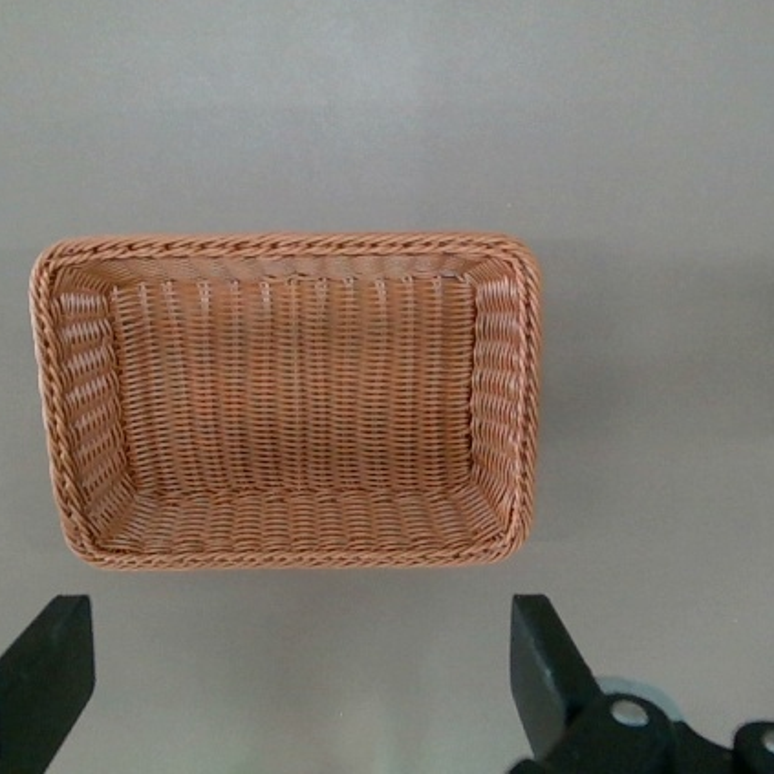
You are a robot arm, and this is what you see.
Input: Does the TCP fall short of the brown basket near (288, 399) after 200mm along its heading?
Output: yes
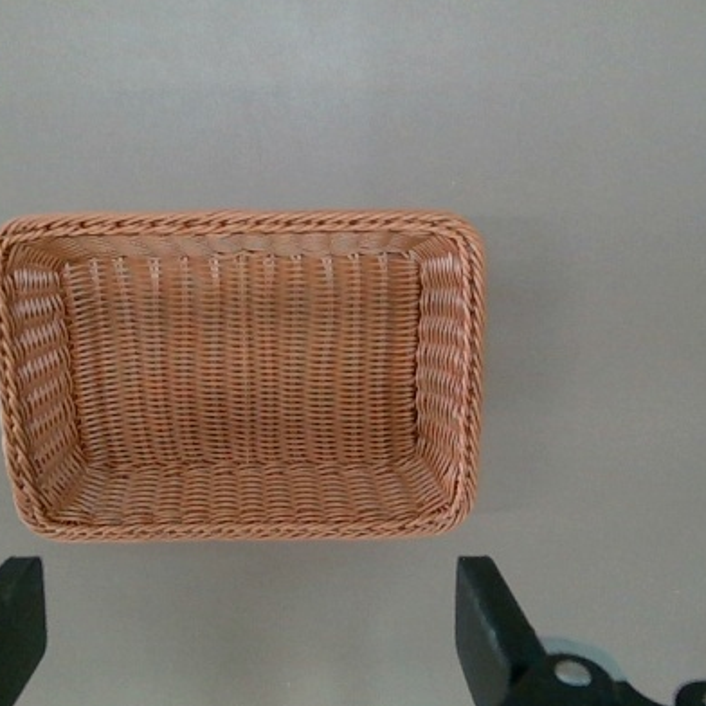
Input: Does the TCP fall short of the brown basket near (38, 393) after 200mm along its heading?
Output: yes
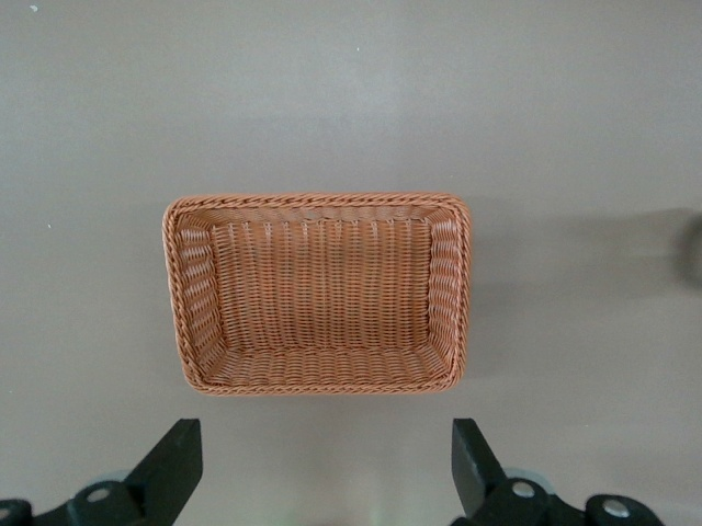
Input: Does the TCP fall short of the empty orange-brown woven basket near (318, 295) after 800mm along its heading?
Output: no
